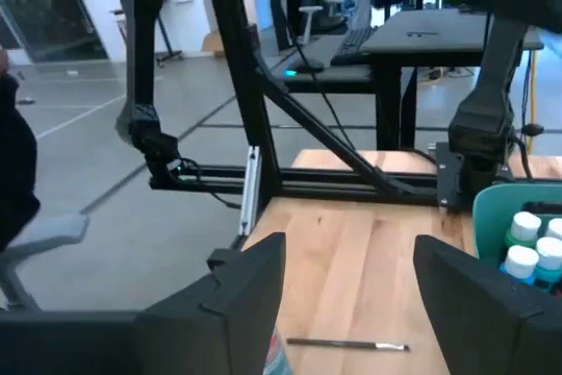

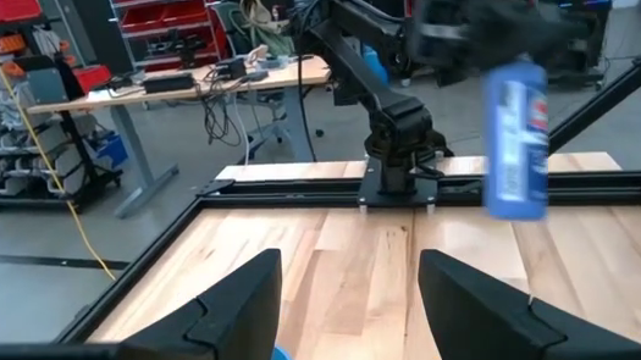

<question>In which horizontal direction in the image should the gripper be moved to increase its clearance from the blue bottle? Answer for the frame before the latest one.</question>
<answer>left</answer>
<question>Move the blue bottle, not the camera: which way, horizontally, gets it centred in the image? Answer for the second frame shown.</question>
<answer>left</answer>
